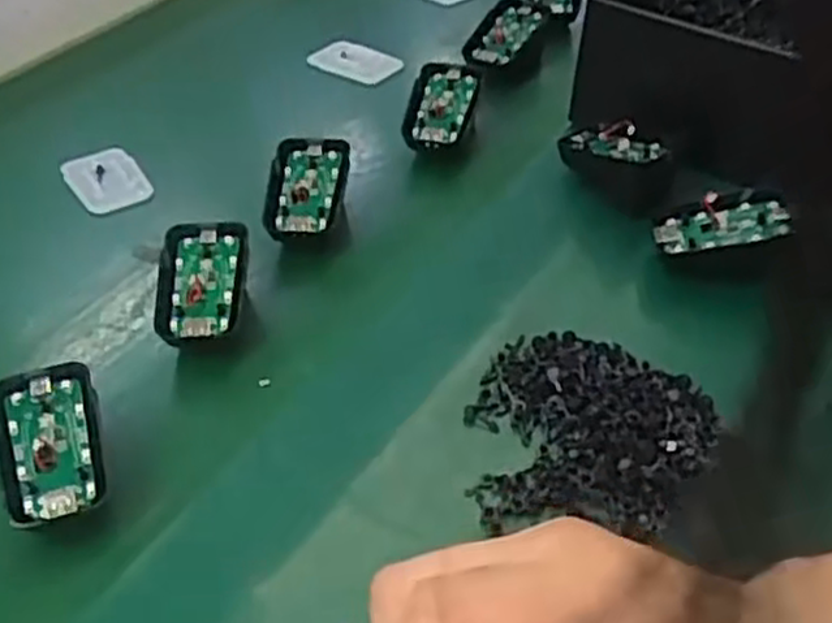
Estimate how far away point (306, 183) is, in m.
0.530
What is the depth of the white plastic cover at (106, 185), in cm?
59.9
